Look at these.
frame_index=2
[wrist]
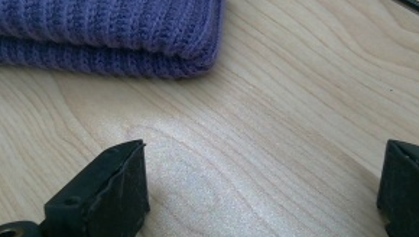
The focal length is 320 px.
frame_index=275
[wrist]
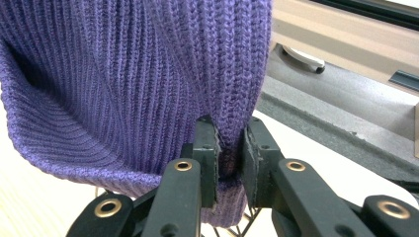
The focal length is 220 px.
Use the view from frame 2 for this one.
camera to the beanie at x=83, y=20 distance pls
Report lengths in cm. 11.9
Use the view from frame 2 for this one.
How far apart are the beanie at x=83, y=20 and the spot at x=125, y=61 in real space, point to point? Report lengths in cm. 2.0
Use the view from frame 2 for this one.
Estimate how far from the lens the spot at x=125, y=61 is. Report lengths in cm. 12.7
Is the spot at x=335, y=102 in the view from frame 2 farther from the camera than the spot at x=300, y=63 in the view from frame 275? no
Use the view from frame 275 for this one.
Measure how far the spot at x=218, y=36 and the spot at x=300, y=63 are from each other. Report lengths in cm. 192.7
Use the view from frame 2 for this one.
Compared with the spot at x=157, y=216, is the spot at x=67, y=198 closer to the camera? yes
